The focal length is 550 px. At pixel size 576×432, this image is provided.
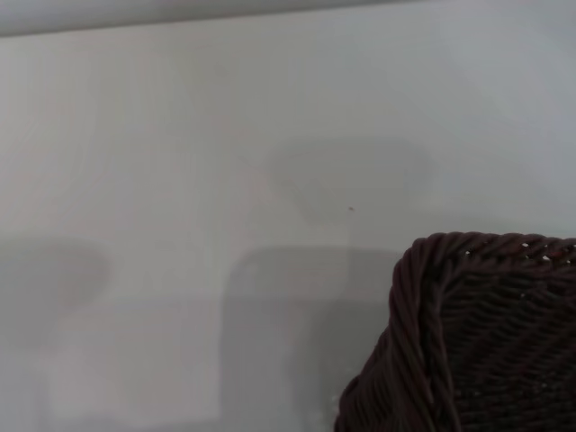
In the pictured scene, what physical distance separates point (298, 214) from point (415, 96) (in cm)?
12.6

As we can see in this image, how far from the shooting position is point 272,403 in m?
0.249

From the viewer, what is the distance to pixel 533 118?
1.250 ft

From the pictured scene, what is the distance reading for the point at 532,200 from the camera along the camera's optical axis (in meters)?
0.350

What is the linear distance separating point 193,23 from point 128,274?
0.536ft

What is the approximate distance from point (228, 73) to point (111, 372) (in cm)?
18.0

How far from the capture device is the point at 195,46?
1.070ft

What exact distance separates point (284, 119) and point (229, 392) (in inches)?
6.24

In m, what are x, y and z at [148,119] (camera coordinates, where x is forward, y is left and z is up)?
(0.296, 0.072, 0.053)

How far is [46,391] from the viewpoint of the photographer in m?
0.227

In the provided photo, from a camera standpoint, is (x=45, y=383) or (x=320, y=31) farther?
(x=320, y=31)

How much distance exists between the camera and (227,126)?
1.013 feet

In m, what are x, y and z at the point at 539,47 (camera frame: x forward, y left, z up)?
(0.416, -0.193, 0.129)

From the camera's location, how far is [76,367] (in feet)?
0.770

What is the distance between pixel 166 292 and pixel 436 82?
0.761 feet

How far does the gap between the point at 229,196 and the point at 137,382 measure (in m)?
0.104

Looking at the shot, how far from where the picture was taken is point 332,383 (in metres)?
0.262

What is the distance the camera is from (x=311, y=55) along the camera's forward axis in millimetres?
351

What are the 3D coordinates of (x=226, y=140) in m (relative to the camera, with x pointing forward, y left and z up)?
(0.304, 0.031, 0.043)

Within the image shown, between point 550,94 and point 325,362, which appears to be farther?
point 550,94
